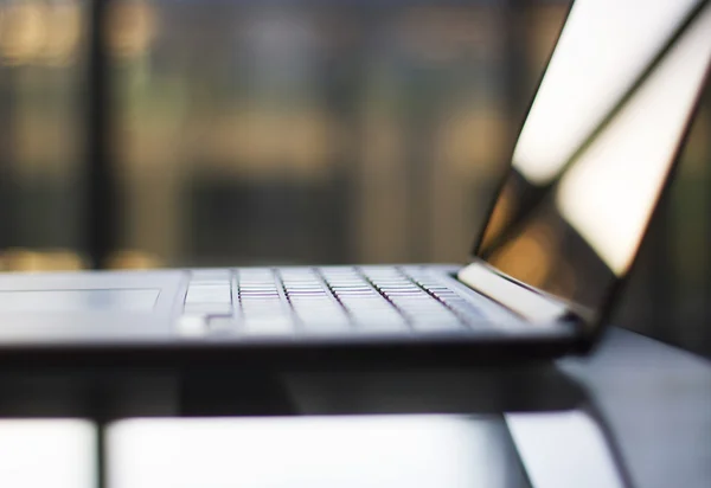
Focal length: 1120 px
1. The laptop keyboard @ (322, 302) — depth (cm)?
41 centimeters
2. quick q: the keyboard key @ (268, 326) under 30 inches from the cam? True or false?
True
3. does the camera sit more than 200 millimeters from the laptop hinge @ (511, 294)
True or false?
True
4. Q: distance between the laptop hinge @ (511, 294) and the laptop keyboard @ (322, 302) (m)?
0.07 meters
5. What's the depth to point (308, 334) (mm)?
343 millimeters
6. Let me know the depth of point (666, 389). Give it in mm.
379 millimeters
